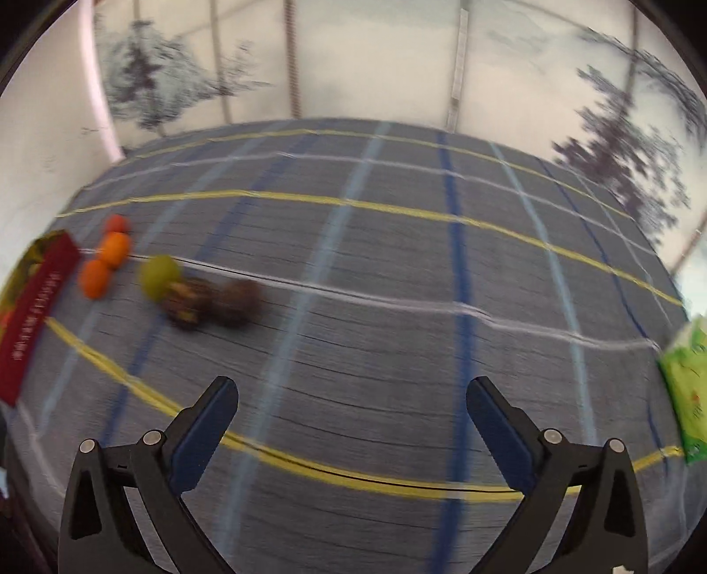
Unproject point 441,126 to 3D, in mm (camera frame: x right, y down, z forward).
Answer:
(271, -522, 666)

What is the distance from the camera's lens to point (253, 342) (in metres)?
0.158

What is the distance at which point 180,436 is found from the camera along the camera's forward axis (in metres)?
0.061

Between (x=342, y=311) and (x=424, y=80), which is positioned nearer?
(x=342, y=311)

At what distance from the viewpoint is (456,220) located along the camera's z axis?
0.234 metres

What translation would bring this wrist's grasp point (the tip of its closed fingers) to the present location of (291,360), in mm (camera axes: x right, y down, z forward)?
(-35, -2, 21)

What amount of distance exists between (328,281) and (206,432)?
0.429 ft

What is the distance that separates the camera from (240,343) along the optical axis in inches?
6.17

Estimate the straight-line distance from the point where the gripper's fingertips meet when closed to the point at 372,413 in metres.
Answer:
0.025

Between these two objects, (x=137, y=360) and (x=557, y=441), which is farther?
(x=137, y=360)

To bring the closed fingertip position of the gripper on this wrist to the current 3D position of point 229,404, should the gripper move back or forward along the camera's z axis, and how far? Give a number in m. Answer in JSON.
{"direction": "back", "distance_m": 0.033}

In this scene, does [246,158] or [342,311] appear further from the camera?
[246,158]

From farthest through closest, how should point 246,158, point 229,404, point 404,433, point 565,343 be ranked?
point 246,158 → point 565,343 → point 404,433 → point 229,404

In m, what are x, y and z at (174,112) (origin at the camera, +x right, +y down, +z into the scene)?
(-0.899, -0.951, 0.905)

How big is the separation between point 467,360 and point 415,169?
24.8 cm

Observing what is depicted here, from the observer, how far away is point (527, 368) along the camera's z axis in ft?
0.468

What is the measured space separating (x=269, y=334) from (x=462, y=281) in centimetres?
13.9

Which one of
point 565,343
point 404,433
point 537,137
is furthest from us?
point 537,137

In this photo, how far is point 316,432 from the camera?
126 millimetres

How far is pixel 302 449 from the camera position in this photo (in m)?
0.120

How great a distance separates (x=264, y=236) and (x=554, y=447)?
0.233 m

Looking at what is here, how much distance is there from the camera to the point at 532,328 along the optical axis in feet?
0.526

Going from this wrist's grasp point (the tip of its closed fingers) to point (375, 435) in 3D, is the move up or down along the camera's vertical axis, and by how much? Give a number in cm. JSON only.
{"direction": "down", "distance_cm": 3.2}

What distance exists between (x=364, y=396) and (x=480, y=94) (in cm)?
82.1

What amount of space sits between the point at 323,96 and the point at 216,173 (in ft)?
1.936

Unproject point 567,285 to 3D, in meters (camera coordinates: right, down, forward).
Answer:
(0.192, -0.013, 0.185)

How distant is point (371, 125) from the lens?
42.1 cm
